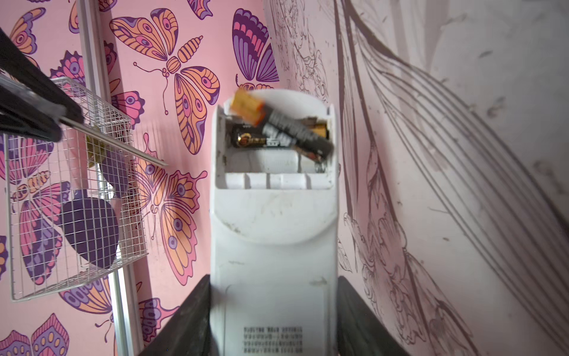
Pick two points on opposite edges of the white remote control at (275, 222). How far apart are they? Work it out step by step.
Real size ≈ 5.4 cm
Opposite edges: (210, 221), (337, 224)
Size in pixels = √((337 - 210)² + (224 - 221)²) = 127 px
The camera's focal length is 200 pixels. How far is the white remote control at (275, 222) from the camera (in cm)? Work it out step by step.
Depth = focal length × real size / size in pixels = 200 × 5.4 / 127 = 8.5 cm
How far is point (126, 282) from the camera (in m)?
0.399
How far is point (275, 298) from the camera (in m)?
0.085
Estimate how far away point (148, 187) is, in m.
0.446
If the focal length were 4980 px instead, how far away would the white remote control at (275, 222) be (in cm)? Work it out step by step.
Depth = focal length × real size / size in pixels = 4980 × 5.4 / 127 = 211.7 cm
